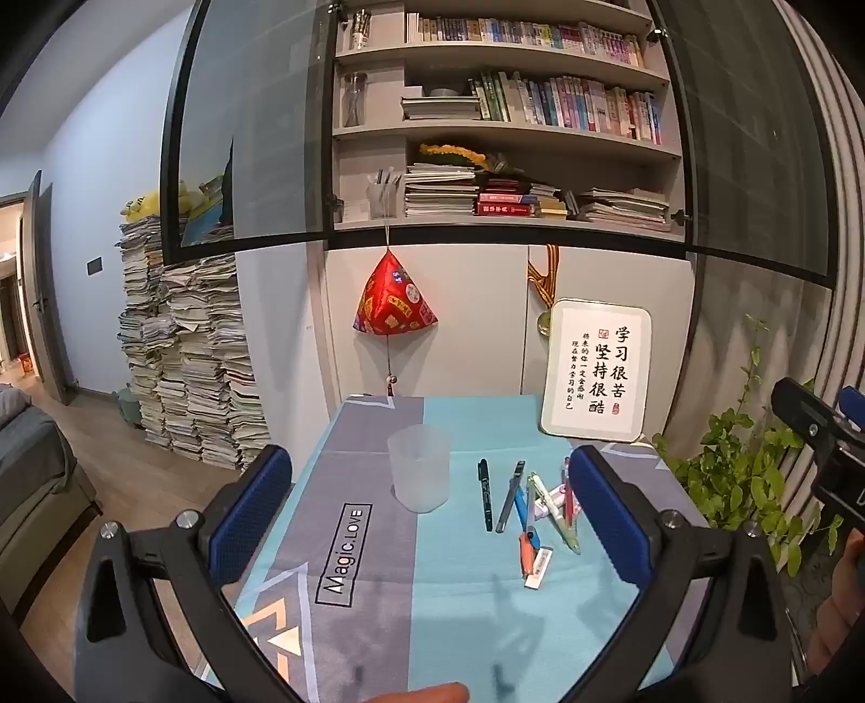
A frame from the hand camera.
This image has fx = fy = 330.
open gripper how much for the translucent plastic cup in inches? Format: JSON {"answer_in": 2.8}
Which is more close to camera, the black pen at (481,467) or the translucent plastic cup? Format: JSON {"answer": "translucent plastic cup"}
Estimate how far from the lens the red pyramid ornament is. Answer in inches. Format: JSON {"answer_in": 27.6}
